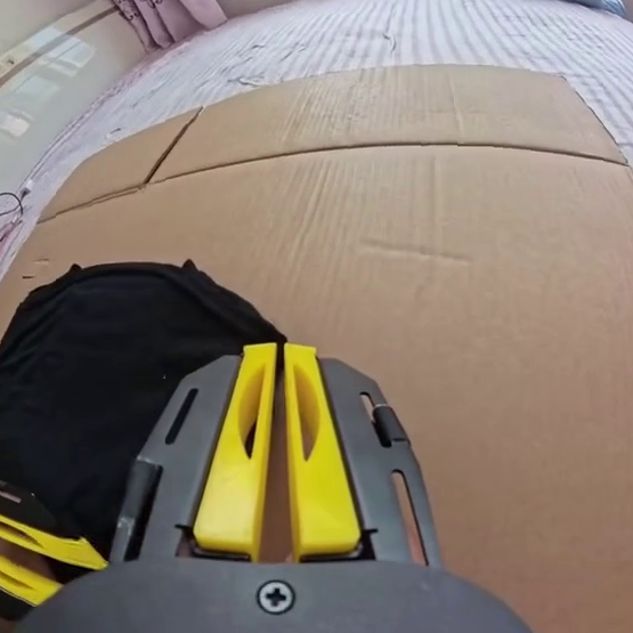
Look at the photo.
**Question:** Estimate the real-world distance between the spot at pixel x=74, y=108 and the spot at pixel x=518, y=432. I need it in metres.
**Answer:** Straight line: 2.557 m.

**Question:** Is the separation between the spot at pixel x=55, y=162 and the camera under 2.5 m? Answer yes or no.
**Answer:** yes

**Question:** How much distance separates the camera from the spot at pixel x=518, y=432, in metres?
**Answer:** I'd say 0.202 m.

**Question:** Need the farther of the spot at pixel x=74, y=108 and the spot at pixel x=425, y=229 from the camera.
**Answer:** The spot at pixel x=74, y=108 lies farther out.

**Question:** Find the depth of the spot at pixel x=69, y=283. I need it in metres.
**Answer:** 0.422 m, roughly.

